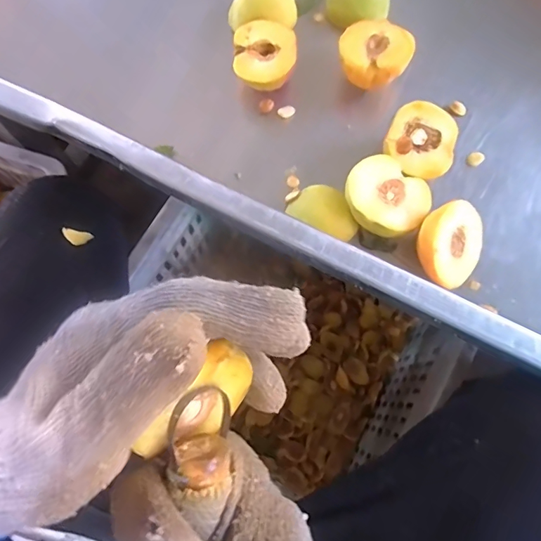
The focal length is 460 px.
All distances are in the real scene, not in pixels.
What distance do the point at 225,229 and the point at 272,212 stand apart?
369 mm

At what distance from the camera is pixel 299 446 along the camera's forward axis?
0.640m

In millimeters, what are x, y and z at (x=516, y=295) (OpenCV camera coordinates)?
(196, 20, 366)

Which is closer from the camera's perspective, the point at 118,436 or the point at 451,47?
the point at 118,436

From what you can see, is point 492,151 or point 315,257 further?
point 492,151

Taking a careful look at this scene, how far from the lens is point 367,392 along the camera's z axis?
0.675 m

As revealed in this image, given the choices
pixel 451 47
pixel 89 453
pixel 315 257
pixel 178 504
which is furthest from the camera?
pixel 451 47

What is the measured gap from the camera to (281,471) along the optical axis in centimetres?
63.7

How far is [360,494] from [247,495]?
0.168 m

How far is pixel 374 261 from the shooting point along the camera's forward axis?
1.052 feet

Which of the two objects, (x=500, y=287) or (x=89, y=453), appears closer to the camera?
(x=89, y=453)

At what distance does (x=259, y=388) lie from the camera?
21.0 cm

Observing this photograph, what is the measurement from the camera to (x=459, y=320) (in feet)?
1.014

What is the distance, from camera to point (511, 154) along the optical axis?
0.405 m

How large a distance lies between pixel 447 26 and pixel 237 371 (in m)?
0.436

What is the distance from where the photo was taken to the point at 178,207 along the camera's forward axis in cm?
51.6

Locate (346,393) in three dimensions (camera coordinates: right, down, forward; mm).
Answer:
(109, 176, 657)

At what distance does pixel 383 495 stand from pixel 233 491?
0.562ft

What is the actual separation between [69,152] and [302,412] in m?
0.514

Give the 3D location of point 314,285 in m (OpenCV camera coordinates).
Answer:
(0.071, 0.025, 0.745)

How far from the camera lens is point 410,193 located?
35.0cm

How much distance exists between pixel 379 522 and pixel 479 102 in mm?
366

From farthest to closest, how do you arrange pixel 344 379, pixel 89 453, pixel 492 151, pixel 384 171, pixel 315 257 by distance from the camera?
1. pixel 344 379
2. pixel 492 151
3. pixel 384 171
4. pixel 315 257
5. pixel 89 453
